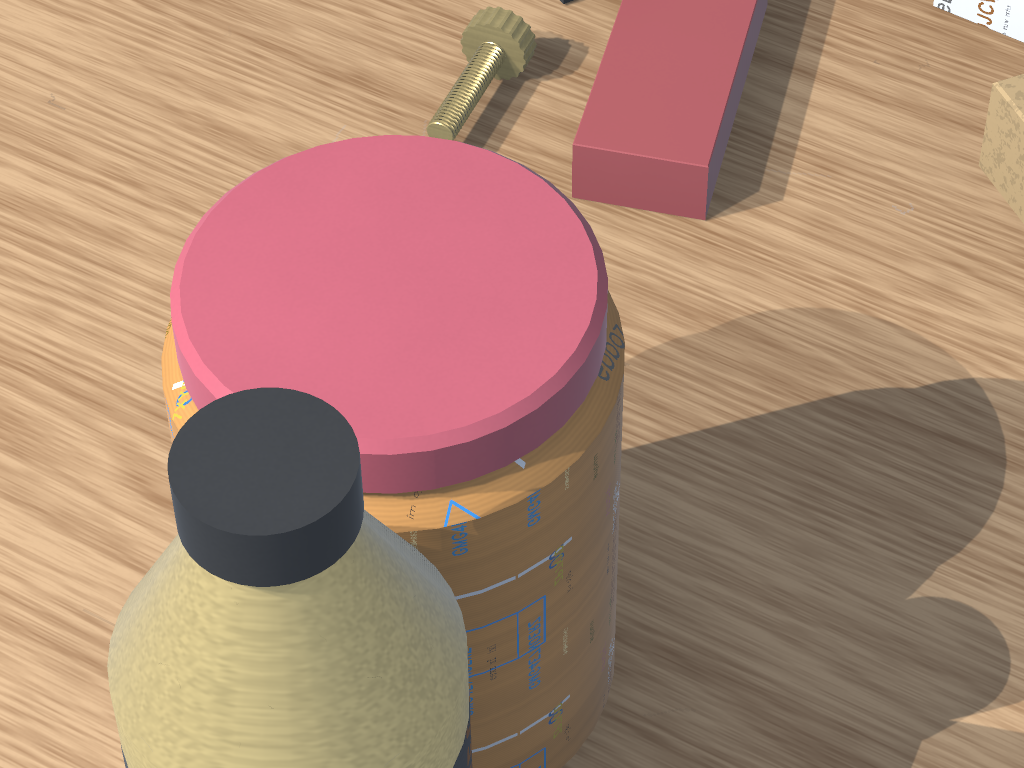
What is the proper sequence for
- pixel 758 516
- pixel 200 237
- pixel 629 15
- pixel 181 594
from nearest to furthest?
pixel 181 594, pixel 200 237, pixel 758 516, pixel 629 15

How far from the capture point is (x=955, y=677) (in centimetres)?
59.0

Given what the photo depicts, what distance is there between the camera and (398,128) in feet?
2.32

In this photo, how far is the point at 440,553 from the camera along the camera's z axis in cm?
49.0

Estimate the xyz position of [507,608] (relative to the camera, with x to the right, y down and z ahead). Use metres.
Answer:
(-0.001, 0.043, 0.511)

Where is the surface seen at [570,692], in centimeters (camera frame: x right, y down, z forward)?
(1.2, 6.4, 55.0)

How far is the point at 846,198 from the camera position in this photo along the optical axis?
68.9 cm

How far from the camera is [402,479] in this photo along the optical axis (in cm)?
47.8

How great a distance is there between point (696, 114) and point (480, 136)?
0.06m

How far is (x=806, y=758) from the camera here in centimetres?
57.6

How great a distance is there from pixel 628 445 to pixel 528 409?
15.8 centimetres

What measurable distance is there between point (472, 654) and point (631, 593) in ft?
0.31

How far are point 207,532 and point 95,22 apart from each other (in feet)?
1.18

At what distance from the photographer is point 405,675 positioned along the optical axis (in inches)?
17.14

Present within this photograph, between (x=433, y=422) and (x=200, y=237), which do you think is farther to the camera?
(x=200, y=237)

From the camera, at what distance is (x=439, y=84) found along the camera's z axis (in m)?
0.72

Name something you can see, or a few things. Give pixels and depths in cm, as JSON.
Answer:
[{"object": "jar", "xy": [440, 392], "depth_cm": 48.0}]

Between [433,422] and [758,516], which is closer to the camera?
[433,422]
